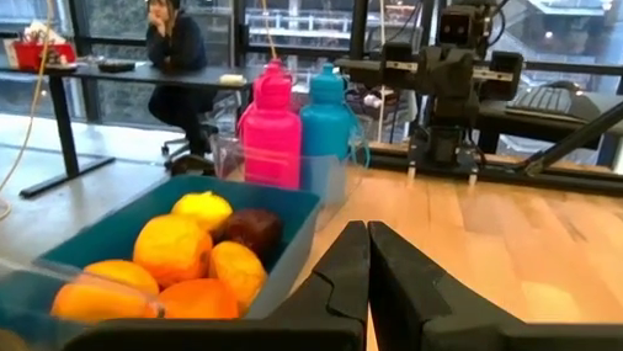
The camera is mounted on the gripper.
How much farther from the camera is the point at (389,153) than the point at (458,206)? Use a full sentence. Relative to the camera, the point at (389,153) is deeper than the point at (458,206) by 17.4 cm.
how far between the point at (448,322) and the point at (389,153)
Use a full sentence. Going straight from the point at (448,322) to the point at (389,153) covers 71.7 cm.
Report the depth value at the point at (470,266). Use a full sentence. Judging by eye, the point at (470,266) is 43.3 cm from the camera.
Could you work out the distance between the point at (458,206) and the point at (587,57)? Use a full sentence. The segment joining the point at (458,206) and the point at (587,57) has a length of 225.2 cm.
depth from camera for the point at (582,26)
Use a full sentence. Relative to the camera, the point at (582,26) sits at a depth of 217.1 cm.
